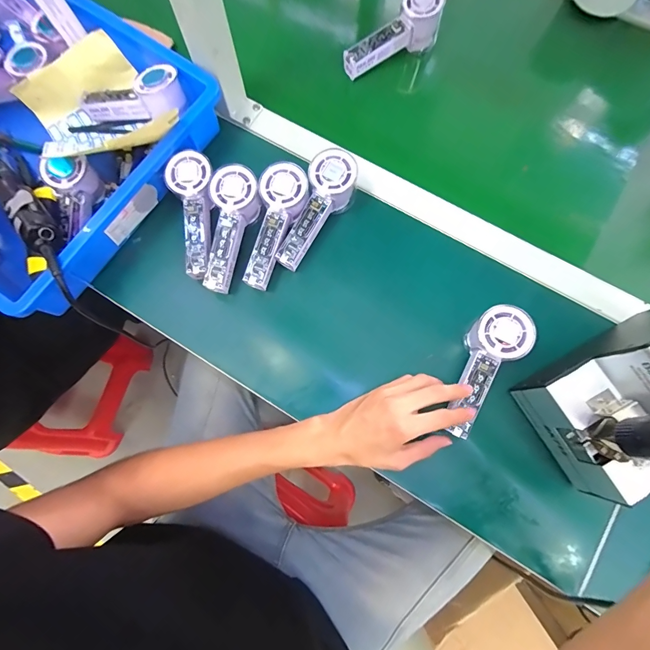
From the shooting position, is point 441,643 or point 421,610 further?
point 441,643

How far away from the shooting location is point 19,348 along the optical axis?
1.845 ft

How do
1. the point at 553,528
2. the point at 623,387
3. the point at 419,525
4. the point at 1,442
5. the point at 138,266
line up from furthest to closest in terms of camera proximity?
1. the point at 1,442
2. the point at 419,525
3. the point at 138,266
4. the point at 553,528
5. the point at 623,387

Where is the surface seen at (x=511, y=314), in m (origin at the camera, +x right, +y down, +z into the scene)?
(0.198, -0.011, 0.394)

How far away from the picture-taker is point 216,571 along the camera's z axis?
0.375m

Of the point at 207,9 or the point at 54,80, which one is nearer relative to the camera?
the point at 207,9

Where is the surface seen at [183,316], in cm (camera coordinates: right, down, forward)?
(-18.7, -1.1, 48.1)

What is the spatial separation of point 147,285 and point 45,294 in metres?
0.114

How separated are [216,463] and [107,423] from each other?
0.913 metres

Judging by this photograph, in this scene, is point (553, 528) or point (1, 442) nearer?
point (553, 528)

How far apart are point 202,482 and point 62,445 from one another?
2.929 ft

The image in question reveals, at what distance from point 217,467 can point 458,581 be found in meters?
0.441

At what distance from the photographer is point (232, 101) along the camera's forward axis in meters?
0.516

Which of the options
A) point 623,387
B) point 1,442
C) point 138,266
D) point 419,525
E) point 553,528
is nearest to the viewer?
point 623,387

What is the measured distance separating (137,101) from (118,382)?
2.889ft

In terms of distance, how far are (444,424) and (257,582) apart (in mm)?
270

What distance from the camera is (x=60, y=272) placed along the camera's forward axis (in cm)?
39.8

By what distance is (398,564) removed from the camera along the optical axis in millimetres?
537

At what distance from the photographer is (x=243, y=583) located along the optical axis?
38.2 centimetres

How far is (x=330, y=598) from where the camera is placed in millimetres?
504

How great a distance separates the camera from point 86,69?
49.2 cm

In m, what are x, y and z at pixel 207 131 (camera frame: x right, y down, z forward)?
(-0.156, -0.256, 0.486)

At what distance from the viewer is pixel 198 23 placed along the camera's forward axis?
1.361 feet
